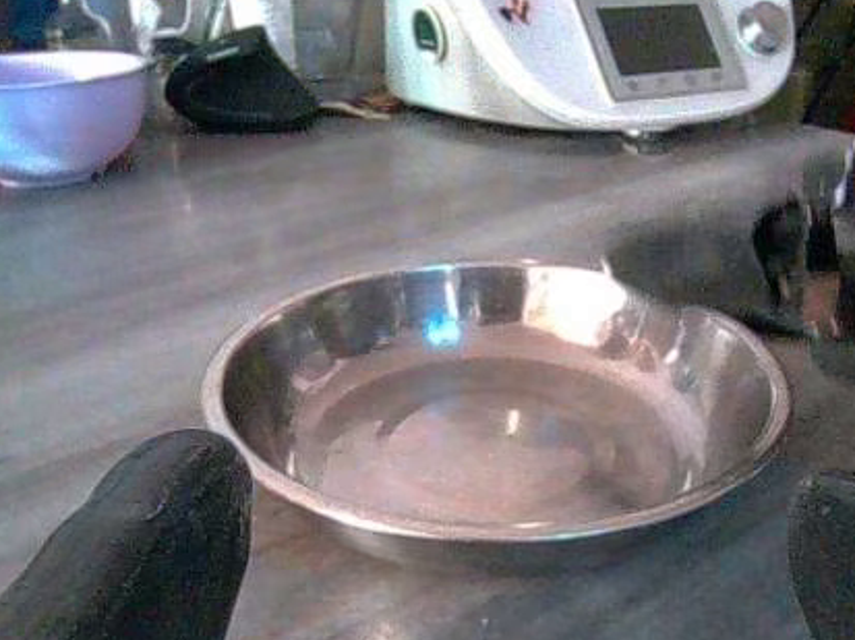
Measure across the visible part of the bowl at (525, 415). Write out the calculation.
Actual size: about 14.3 cm
Edge pixels: (205, 415), (787, 415)
Size in pixels = 787 - 205 = 582 px
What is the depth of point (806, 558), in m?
0.099
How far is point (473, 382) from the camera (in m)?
0.266
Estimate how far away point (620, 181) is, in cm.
48.0
